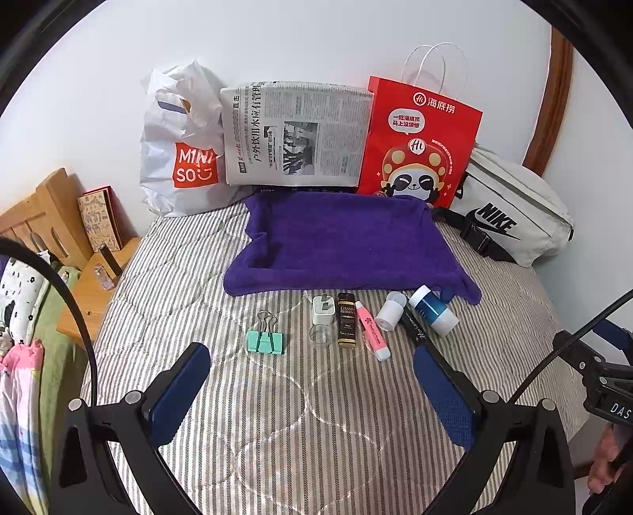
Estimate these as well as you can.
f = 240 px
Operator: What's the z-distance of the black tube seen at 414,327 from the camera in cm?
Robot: Around 30.0 cm
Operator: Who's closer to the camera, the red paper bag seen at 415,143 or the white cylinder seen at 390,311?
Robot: The white cylinder
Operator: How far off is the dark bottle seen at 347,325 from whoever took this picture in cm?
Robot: Around 29.9 cm
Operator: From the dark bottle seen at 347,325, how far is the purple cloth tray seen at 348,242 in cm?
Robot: Around 16.4 cm
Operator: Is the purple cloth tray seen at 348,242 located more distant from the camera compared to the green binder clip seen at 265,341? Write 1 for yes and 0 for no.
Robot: 1
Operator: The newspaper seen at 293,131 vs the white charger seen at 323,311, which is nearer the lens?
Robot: The white charger
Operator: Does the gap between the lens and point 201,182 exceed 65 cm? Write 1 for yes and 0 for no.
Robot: 0
